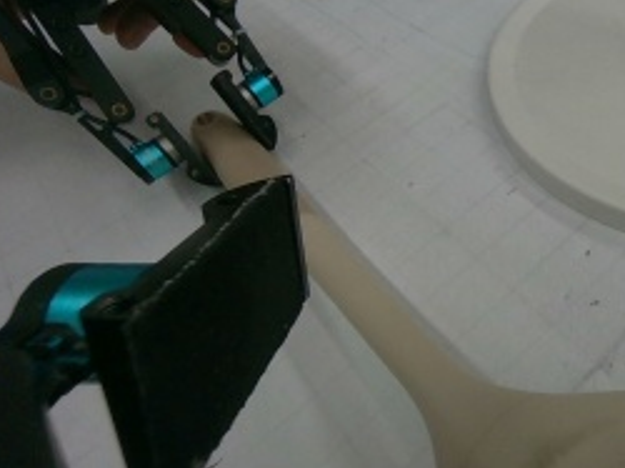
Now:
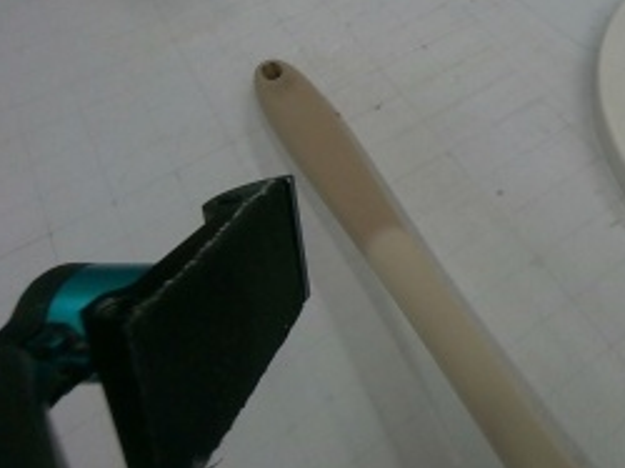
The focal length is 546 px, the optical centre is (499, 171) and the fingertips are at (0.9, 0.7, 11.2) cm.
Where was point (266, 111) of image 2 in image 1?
[201, 151]
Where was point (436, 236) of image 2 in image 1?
[355, 227]
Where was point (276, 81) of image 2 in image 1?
[206, 126]
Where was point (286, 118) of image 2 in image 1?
[216, 151]
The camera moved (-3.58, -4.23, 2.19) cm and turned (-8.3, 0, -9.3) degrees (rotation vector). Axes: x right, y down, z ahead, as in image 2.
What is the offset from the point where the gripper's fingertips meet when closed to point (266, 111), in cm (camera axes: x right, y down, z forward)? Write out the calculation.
Match in image 1: (201, 151)
Lens distortion: small
With the camera's turn undone = (201, 151) rotated by (8.3, 0, 9.3) degrees = (208, 22)
Parallax in y = 22 - 111 = -89 px
Pixels from centre = 22 - 171 = -149 px
Depth = (focal length × move down - pixels from centre × move ahead) / parallax = (546 × (-4.23) - (-149) × 2.19) / (-89) = (-2309.58 - (-326.31)) / (-89) = -1983.27 / (-89) = 22.3 cm
Right of the camera = (x - centre x) × depth / focal length = (266 - 499) × 22.3 / 546 = -9.5 cm
Down from the camera = (y - centre y) × depth / focal length = (111 - 171) × 22.3 / 546 = -2.5 cm
Offset = (right, down, depth) - fingertips = (-9.5, -2.5, 22.3) - (0.9, 0.7, 11.2) = (-10.4, -3.2, 11.1) cm
Would the fingertips close on that exact spot? no
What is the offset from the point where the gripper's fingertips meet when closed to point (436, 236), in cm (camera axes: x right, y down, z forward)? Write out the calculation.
Match in image 1: (355, 227)
Lens distortion: small
With the camera's turn undone = (355, 227) rotated by (8.3, 0, 9.3) degrees = (354, 124)
Parallax in y = 124 - 236 = -112 px
Pixels from centre = 124 - 171 = -47 px
Depth = (focal length × move down - pixels from centre × move ahead) / parallax = (546 × (-4.23) - (-47) × 2.19) / (-112) = (-2309.58 - (-102.93)) / (-112) = -2206.65 / (-112) = 19.7 cm
Right of the camera = (x - centre x) × depth / focal length = (436 - 499) × 19.7 / 546 = -2.3 cm
Down from the camera = (y - centre y) × depth / focal length = (236 - 171) × 19.7 / 546 = 2.3 cm
Offset = (right, down, depth) - fingertips = (-2.3, 2.3, 19.7) - (0.9, 0.7, 11.2) = (-3.2, 1.6, 8.5) cm
Would the fingertips close on that exact spot? no
